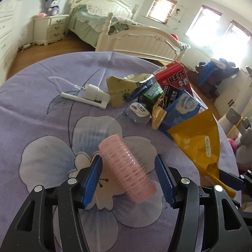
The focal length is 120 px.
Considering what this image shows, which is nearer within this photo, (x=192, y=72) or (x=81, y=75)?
(x=81, y=75)

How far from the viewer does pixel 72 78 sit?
0.607 feet

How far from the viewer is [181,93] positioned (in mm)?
170

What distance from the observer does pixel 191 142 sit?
116 millimetres

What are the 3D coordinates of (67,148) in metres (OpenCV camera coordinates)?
(-0.066, 0.025, 0.122)

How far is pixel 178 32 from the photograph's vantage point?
2.444 meters

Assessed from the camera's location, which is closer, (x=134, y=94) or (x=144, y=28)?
(x=134, y=94)

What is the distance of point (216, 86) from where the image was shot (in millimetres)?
2048

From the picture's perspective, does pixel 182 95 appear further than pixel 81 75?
No

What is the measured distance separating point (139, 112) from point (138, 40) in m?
1.587

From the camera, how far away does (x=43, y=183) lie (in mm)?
89

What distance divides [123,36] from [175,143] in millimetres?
1464

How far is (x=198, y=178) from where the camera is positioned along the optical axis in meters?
0.150

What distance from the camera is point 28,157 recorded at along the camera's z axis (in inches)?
3.80

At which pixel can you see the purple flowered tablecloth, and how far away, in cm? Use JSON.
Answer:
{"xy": [29, 116], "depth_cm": 12.1}

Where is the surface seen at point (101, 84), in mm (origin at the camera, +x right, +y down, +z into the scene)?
(-44, -75, 204)

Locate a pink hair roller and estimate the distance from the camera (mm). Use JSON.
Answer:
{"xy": [126, 168], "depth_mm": 107}

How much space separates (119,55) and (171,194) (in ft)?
1.103

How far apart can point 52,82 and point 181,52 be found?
2.606m
